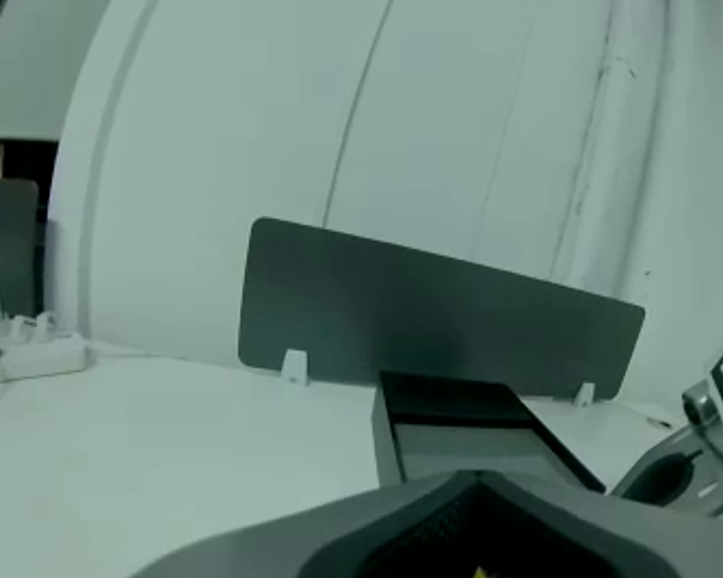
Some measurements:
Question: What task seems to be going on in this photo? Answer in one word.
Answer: Unclear

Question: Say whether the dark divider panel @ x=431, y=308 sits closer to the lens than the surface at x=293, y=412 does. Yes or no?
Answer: no

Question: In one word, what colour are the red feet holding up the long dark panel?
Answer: White

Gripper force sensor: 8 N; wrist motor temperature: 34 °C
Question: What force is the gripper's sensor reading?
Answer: The gripper force sensor reads 8 N.

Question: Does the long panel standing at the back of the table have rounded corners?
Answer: Yes, they are rounded.

